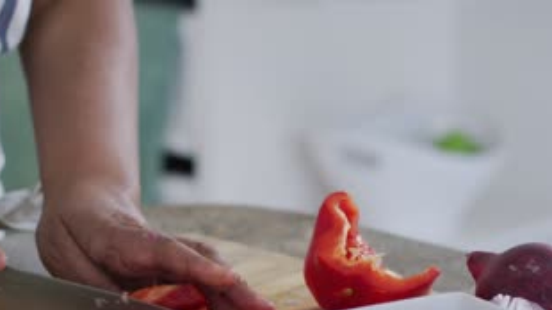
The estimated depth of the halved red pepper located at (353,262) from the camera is 1.38 m.
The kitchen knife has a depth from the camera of 1.35 m.
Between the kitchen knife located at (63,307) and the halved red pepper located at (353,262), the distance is 0.20 m.
